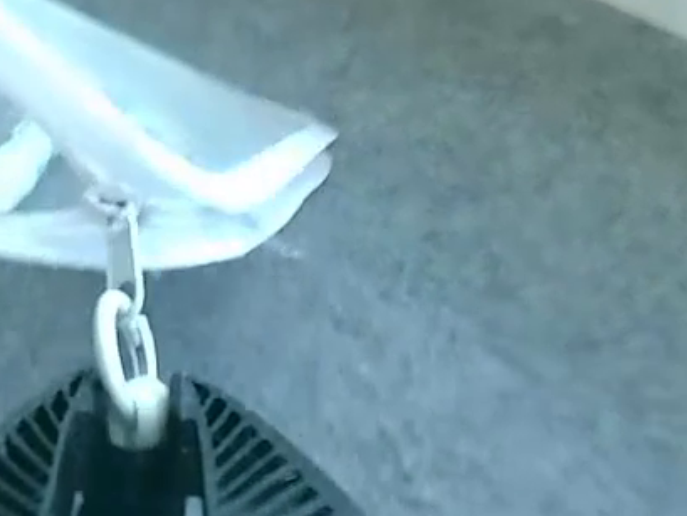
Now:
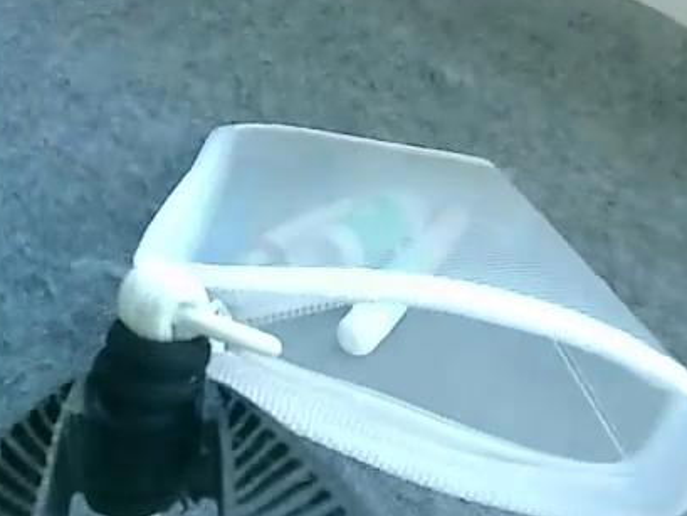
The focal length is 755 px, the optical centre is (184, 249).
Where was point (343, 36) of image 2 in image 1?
[633, 213]
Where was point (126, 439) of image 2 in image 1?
moved
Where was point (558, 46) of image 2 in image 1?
out of view
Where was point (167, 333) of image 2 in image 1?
moved
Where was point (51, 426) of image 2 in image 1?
on the gripper
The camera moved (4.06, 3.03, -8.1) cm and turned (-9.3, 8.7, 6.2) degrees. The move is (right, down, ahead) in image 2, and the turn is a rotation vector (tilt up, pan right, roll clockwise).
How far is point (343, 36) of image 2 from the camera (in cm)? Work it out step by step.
Same point in image 1: (633, 213)
Lens distortion: small
With the camera's turn undone = (633, 213) rotated by (9.3, -8.7, -6.2) degrees = (486, 55)
Disparity in x = 486 − 343 = 143 px
Pixels from centre = 486 − 184 = 302 px
Depth = (focal length × move right − pixels from centre × move ahead) ÷ disparity = (755 × 4.06 − 302 × (-8.1)) ÷ 143 = (3065.3 − (-2446.2)) ÷ 143 = 5511.5 ÷ 143 = 38.5 cm
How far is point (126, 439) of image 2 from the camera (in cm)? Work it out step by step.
Same point in image 1: it moved, so can't triangulate
Depth ≈ 11.5 cm
